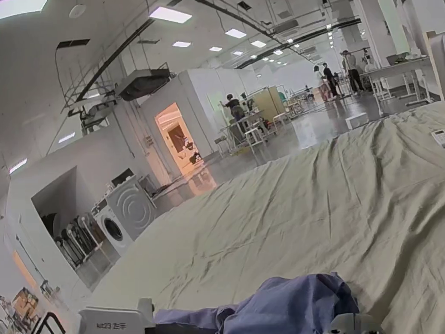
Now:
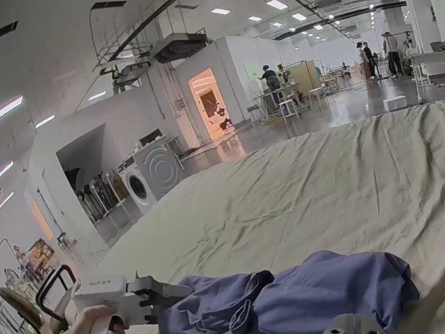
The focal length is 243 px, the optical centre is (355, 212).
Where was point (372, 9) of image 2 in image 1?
[329, 29]
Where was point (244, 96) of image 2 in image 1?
[211, 128]
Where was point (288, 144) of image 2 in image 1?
[251, 175]
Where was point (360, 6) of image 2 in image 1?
[317, 27]
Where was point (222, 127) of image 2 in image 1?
[192, 161]
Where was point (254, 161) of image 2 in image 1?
[220, 195]
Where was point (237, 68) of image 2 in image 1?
[201, 100]
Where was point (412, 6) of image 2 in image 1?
[366, 22]
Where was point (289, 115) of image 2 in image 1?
[256, 143]
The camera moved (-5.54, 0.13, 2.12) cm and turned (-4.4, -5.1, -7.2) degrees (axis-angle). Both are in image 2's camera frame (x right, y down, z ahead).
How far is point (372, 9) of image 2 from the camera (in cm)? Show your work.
In image 1: (329, 29)
Lens distortion: too large to triangulate
Depth by eye: about 573.6 cm
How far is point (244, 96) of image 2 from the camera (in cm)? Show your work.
In image 1: (211, 128)
Lens distortion: too large to triangulate
Depth by eye: about 630.6 cm
